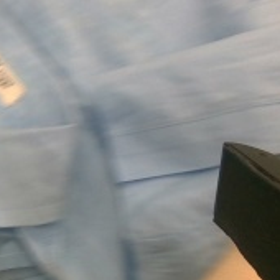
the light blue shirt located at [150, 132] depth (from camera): 180 mm
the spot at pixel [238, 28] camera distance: 202 mm
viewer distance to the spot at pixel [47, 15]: 211 mm
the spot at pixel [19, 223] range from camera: 158 mm
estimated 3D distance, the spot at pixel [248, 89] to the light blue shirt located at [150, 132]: 50 mm
